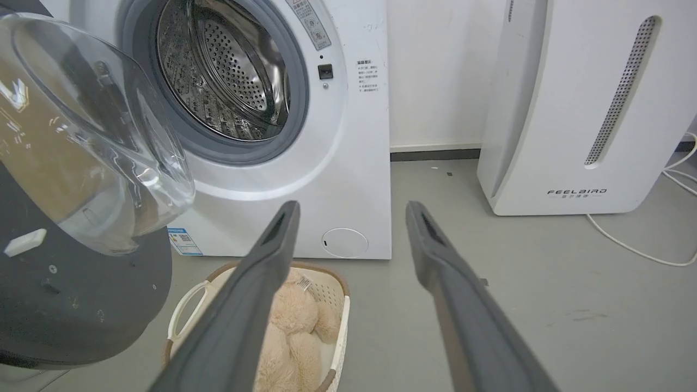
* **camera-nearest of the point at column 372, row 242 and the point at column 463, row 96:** point at column 372, row 242
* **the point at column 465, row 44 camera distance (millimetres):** 785
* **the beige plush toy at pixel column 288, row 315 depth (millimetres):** 496
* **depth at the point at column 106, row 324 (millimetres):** 224
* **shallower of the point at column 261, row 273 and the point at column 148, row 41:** point at column 261, row 273
